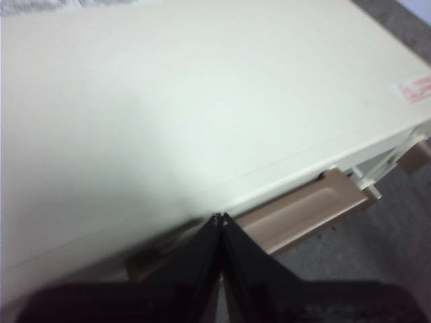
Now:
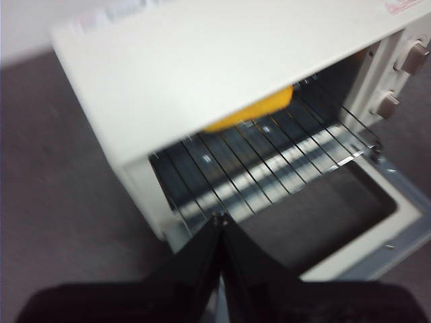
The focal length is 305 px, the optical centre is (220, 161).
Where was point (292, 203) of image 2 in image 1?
hidden
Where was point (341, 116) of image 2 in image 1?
hidden
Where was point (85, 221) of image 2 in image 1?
out of view
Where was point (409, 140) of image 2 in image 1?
[377, 226]
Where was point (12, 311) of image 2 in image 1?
out of view
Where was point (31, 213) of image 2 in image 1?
out of view
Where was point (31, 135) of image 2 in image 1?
out of view
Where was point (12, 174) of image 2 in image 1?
out of view
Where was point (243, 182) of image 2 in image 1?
hidden
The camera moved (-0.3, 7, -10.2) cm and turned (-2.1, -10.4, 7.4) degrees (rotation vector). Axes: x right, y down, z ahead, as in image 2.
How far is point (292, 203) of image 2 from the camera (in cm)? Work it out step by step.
Match in image 1: hidden, so can't triangulate
Estimated depth ≈ 40.0 cm
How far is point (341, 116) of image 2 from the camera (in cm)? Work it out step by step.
Match in image 1: hidden, so can't triangulate
Estimated depth ≈ 39.5 cm
